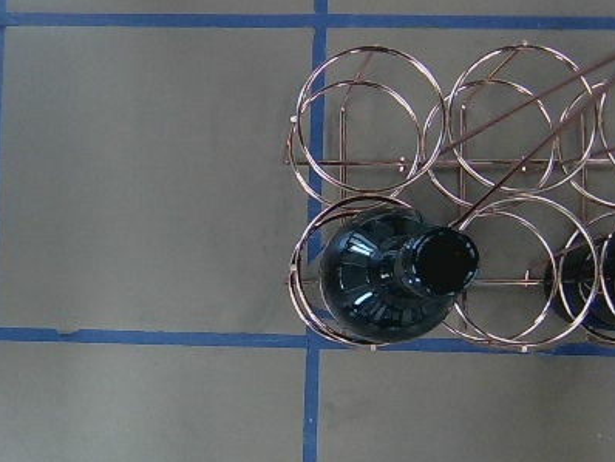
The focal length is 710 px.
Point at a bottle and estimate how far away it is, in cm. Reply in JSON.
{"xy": [396, 269], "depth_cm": 29.3}
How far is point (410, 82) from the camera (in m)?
0.528
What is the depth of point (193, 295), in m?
0.530
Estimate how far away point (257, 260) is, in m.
0.529
